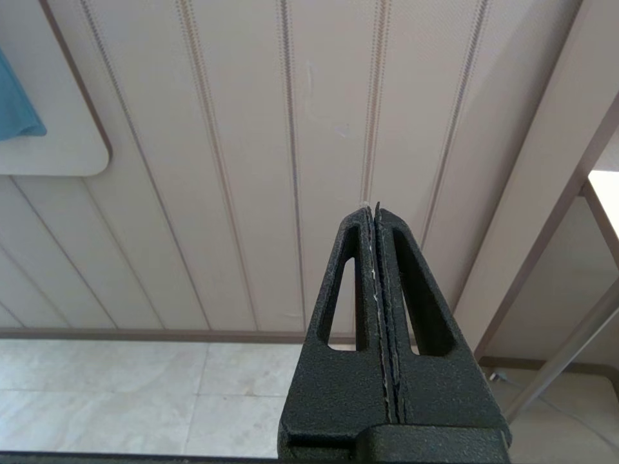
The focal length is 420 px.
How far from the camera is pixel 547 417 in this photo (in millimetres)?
1044

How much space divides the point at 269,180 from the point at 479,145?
1.206 feet

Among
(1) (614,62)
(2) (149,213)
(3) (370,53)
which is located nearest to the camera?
(1) (614,62)

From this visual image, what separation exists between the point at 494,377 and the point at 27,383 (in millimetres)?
1249

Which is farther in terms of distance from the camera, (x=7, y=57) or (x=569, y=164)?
(x=7, y=57)

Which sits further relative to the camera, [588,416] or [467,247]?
[588,416]

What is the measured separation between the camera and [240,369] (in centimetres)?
114.7

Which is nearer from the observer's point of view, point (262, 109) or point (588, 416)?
point (262, 109)

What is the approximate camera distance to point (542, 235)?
567 mm

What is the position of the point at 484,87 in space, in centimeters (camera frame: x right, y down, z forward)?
(26.3, -21.6, 61.7)

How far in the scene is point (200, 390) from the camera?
1.111m

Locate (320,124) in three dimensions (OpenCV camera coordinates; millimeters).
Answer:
(20, -173, 685)

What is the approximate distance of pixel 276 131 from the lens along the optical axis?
2.293 ft

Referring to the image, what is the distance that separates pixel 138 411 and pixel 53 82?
80.4 cm

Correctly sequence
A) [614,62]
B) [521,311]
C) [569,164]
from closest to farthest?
[614,62] → [569,164] → [521,311]

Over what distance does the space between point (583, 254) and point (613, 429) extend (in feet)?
1.798

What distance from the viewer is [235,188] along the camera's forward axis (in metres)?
0.796

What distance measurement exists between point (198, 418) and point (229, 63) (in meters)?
0.850

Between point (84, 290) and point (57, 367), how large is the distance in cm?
28.4

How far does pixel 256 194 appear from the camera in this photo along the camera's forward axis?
0.804 meters

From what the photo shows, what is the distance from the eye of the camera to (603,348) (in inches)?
41.36

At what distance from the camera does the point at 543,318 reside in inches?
38.71

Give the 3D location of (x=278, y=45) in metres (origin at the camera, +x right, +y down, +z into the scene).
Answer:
(-0.040, -0.259, 0.594)
